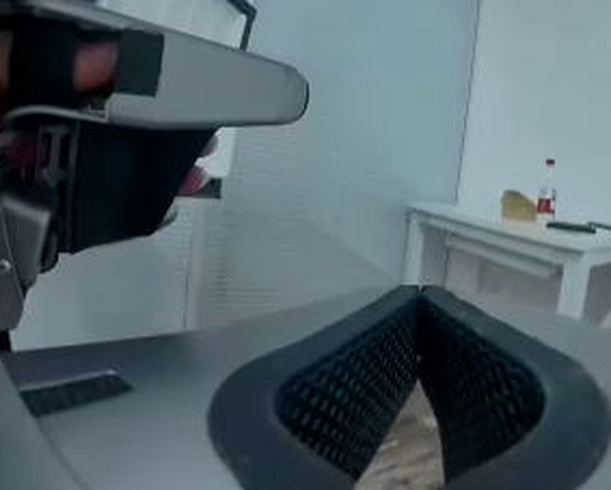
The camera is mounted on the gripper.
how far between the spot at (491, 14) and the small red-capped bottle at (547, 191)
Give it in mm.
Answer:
Close to 1171 mm.
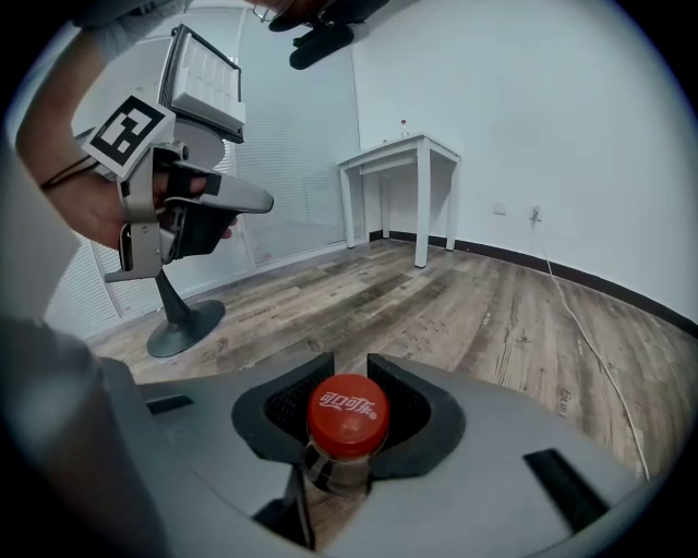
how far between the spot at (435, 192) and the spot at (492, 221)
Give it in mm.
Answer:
Close to 522 mm.
